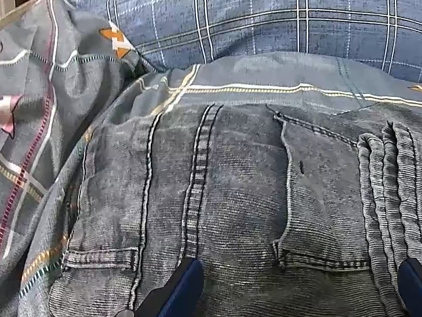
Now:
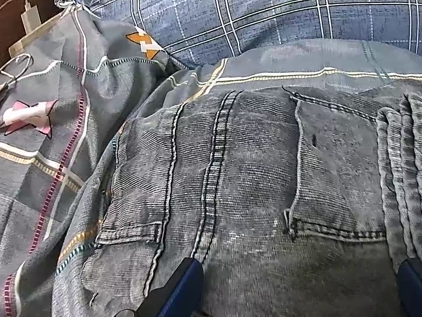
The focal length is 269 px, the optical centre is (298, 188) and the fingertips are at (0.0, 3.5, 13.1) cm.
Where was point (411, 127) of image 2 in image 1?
[395, 156]
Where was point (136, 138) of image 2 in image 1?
[107, 148]
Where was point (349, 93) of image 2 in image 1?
[329, 115]
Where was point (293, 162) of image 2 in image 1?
[282, 190]
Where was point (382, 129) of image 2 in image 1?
[364, 156]
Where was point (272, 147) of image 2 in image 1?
[259, 173]
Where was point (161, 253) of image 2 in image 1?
[139, 283]
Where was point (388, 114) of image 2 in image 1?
[371, 141]
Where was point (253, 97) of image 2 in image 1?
[235, 114]
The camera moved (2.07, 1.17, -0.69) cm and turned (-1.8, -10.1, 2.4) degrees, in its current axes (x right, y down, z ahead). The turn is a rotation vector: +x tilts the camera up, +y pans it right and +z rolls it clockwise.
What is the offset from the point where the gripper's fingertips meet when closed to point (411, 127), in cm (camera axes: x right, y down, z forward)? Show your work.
Match in image 1: (395, 156)
Lens distortion: too large to triangulate
Estimated depth ≈ 18.8 cm
Right of the camera ≈ 8.6 cm
Down from the camera ≈ -4.6 cm
From the fingertips = (right, down, depth) - fingertips = (8.6, -4.6, 18.8) - (0.0, 3.5, 13.1) = (8.6, -8.1, 5.7) cm
Between the fingers? no
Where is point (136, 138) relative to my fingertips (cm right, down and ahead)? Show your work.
Match in image 1: (107, 148)
Lens distortion: too large to triangulate
Estimated depth ≈ 19.5 cm
Right of the camera ≈ -13.7 cm
Down from the camera ≈ -4.2 cm
From the fingertips = (right, down, depth) - fingertips = (-13.7, -4.2, 19.5) - (0.0, 3.5, 13.1) = (-13.7, -7.7, 6.4) cm
Between the fingers? no
